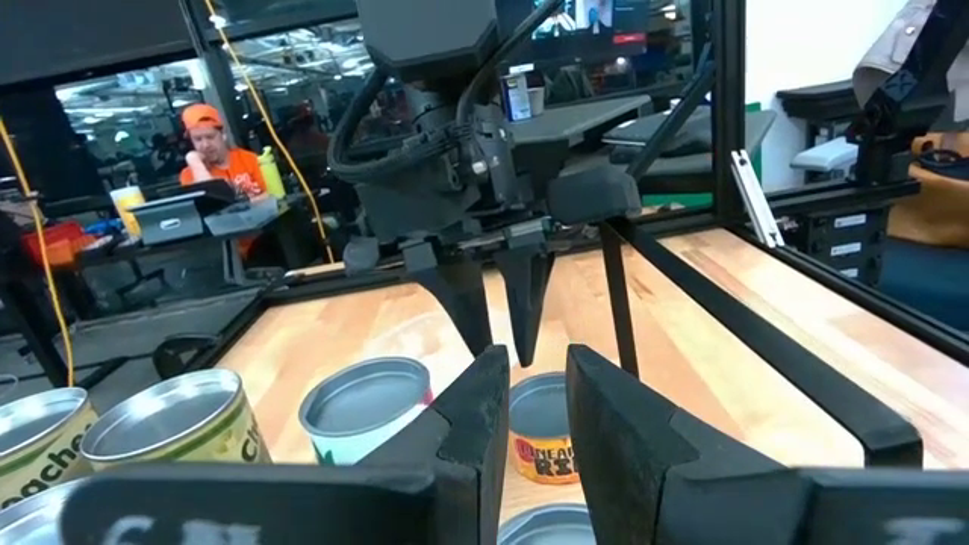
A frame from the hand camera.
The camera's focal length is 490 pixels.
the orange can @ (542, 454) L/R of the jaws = Right
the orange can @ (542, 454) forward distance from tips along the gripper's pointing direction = 12.7 centimetres
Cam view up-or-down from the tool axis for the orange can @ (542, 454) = Down
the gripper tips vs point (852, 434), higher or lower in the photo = Higher
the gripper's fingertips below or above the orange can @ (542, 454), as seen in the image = Above
